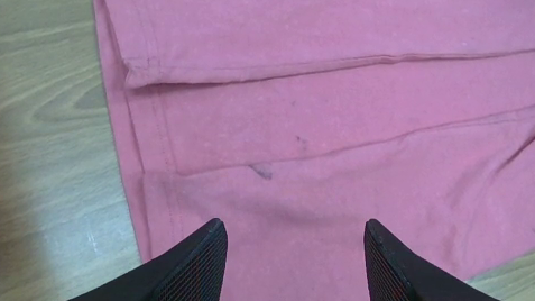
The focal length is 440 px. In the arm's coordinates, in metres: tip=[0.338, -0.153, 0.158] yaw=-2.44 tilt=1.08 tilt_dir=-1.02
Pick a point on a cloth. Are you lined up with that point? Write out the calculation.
Cloth: pixel (457, 87)
Where the gripper would land, going straight down: (244, 240)
Gap right in the picture ~ 0.160 m
Gap up in the picture ~ 0.118 m
Picture right, in the arm's axes = (cos(yaw), sin(yaw)) = (cos(-2.44), sin(-2.44)) = (-0.764, -0.645)
Picture up, in the arm's axes = (-sin(yaw), cos(yaw)) = (0.645, -0.764)
Move = gap right * picture right + gap up * picture up = 0.160 * (-0.764, -0.645) + 0.118 * (0.645, -0.764) = (-0.046, -0.193) m
New position = tip + move = (0.338, -0.153) + (-0.046, -0.193) = (0.292, -0.346) m
Distance to move = sqrt((-0.046)**2 + (-0.193)**2) = 0.198 m
Lined up (within 0.02 m)? 0.198 >= 0.02, so no
